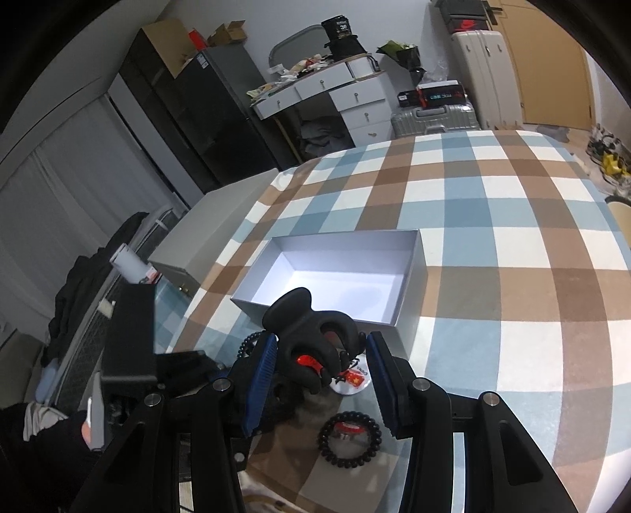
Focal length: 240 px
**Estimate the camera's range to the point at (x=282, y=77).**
1.231 metres

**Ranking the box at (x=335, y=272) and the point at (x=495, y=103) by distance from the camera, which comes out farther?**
the point at (x=495, y=103)

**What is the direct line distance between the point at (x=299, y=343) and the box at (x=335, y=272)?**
0.187 metres

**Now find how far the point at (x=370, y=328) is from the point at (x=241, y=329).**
0.204 metres

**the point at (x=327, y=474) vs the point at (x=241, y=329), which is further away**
the point at (x=241, y=329)

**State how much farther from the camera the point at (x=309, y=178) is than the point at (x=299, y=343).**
0.435 metres

